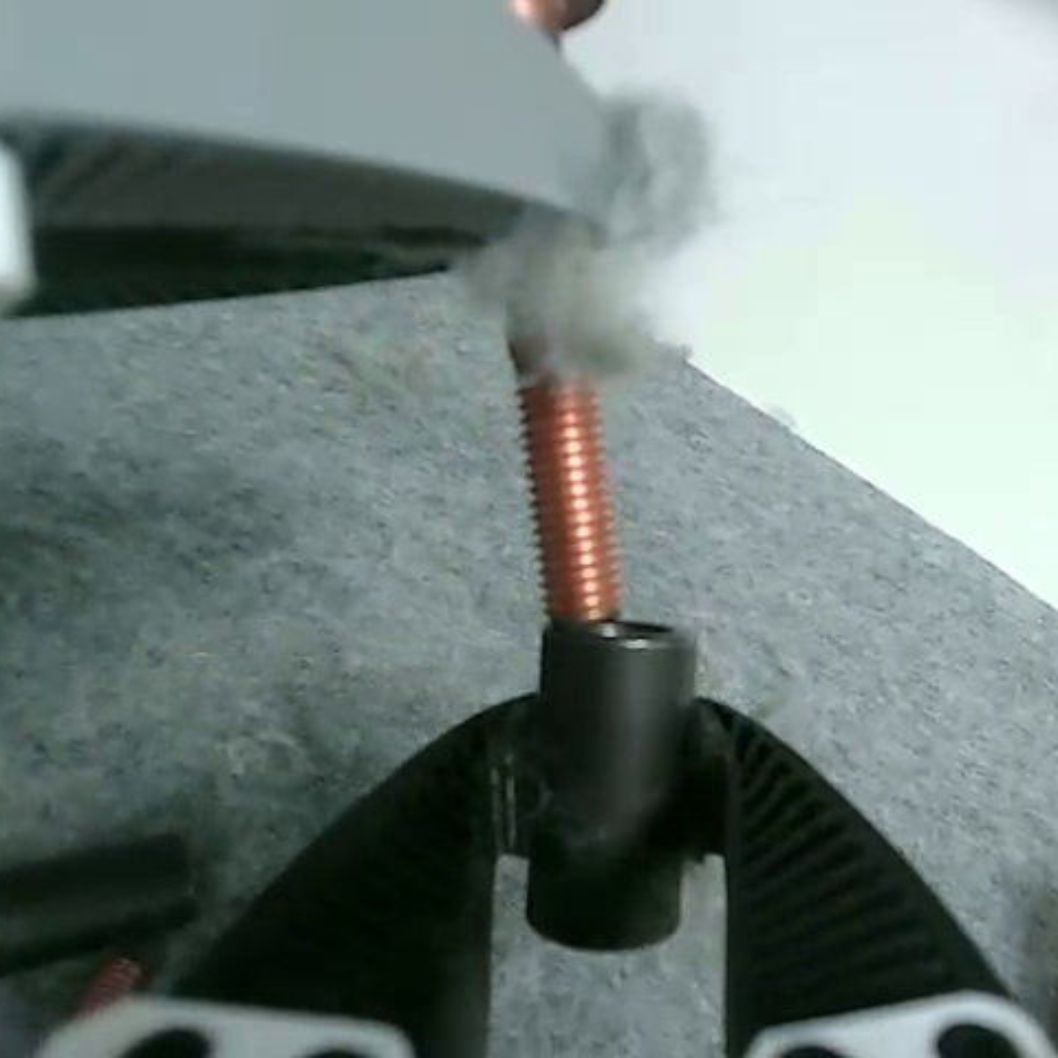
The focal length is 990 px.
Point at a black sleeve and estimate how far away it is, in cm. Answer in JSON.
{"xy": [609, 704], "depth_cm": 10.9}
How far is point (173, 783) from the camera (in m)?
0.214
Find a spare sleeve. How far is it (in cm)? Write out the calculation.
Position in the image: (82, 898)
Opposite edges: (69, 851), (94, 954)
Apparent size = sqrt((94 - 69)^2 + (954 - 851)^2) = 106 px
True size ≈ 2.0 cm
Distance from the camera = focal length * true size / apparent size = 990 * 2.0 / 106 = 18.7 cm
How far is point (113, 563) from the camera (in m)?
0.253
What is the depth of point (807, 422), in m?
0.482
